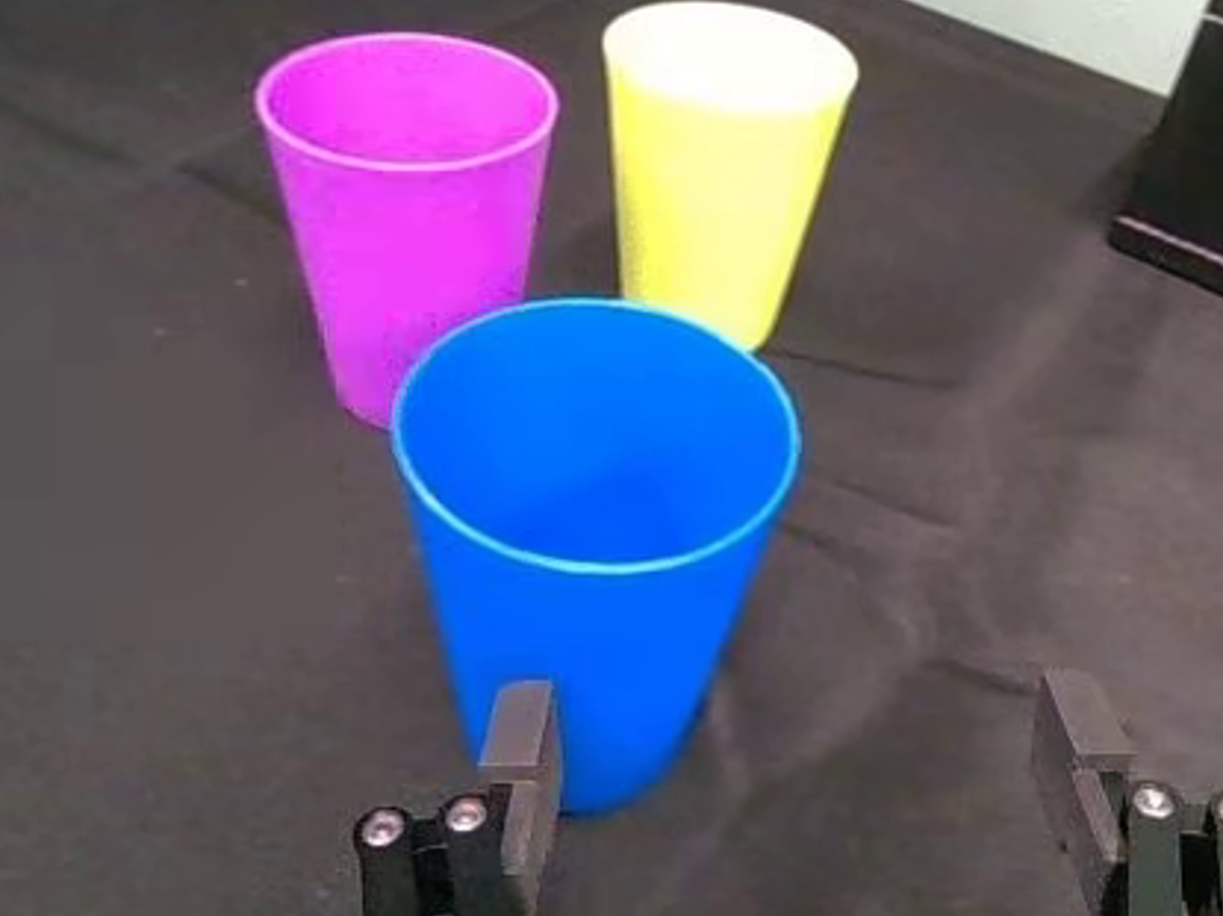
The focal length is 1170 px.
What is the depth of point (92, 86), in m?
0.40
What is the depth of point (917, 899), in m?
0.22
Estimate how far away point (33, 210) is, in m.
0.34
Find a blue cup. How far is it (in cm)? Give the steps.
Pixel: (599, 452)
Edges: (469, 743), (650, 308)
Span in pixels = √((650 - 469)² + (743 - 308)²) = 471 px
Physical span ≈ 8.7 cm
Depth = focal length · physical span / span in pixels = 1170 · 8.7 / 471 = 21.6 cm
